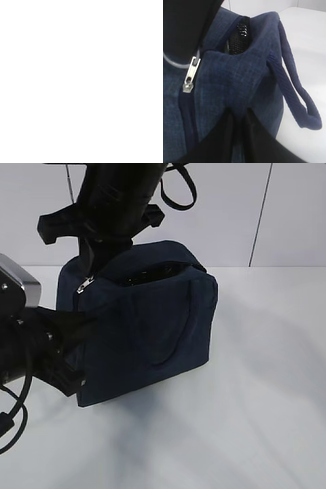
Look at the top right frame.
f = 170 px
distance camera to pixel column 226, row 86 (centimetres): 10.6
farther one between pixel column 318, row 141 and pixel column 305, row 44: pixel column 305, row 44
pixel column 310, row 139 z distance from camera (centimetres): 29.6
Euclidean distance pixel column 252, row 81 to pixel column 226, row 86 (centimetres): 1.7
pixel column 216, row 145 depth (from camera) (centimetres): 7.3
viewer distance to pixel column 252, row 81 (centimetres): 10.3
